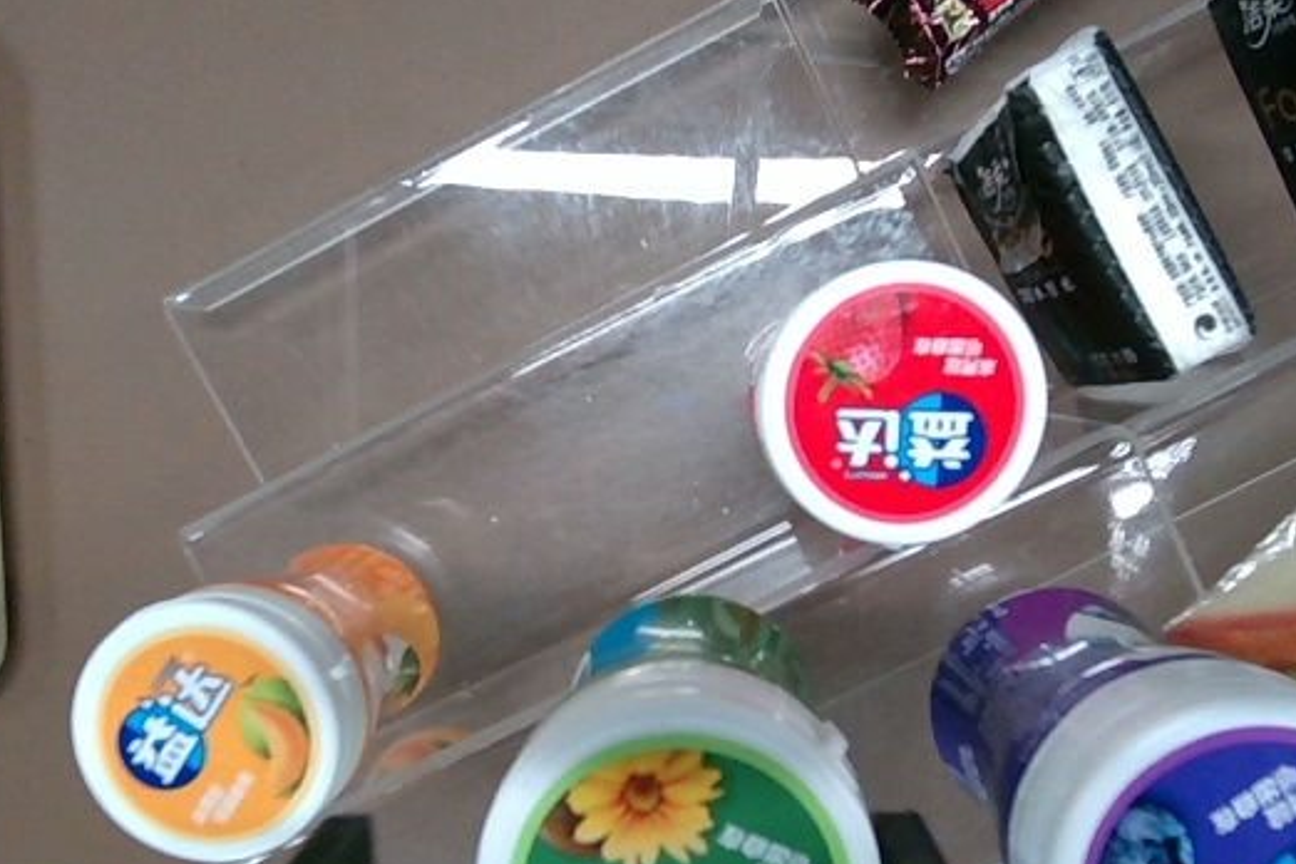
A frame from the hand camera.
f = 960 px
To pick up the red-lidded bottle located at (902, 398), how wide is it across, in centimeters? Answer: approximately 5.5 cm
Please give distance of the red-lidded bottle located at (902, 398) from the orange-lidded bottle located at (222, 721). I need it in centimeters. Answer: approximately 14.7 cm
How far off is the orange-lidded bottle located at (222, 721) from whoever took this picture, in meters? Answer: approximately 0.188 m
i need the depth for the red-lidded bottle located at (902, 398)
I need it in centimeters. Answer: approximately 18.0 cm
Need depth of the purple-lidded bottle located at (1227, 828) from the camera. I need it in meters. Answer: approximately 0.123 m
